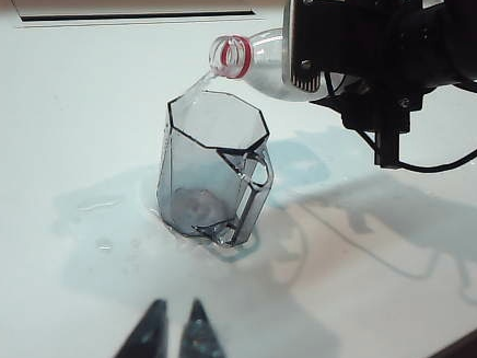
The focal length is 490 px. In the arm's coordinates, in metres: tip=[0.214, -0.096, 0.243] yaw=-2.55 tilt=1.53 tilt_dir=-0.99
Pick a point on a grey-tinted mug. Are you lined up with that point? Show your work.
Grey-tinted mug: pixel (209, 169)
Going straight down, the gripper lands: below the image
Offset right in the image ≈ 0.018 m
Offset up in the image ≈ 0.230 m
Image right, in the arm's axes = (cos(yaw), sin(yaw)) = (cos(-2.55), sin(-2.55)) = (-0.830, -0.558)
Image up, in the arm's axes = (-sin(yaw), cos(yaw)) = (0.558, -0.830)
Move = offset right × image right + offset up × image up = 0.018 × (-0.830, -0.558) + 0.230 × (0.558, -0.830) = (0.113, -0.201) m
New position = tip + move = (0.214, -0.096) + (0.113, -0.201) = (0.327, -0.297) m
Distance to move = √(0.113² + (-0.201)²) = 0.231 m
Lined up (within 0.02 m)? 0.231 ≥ 0.02, so no
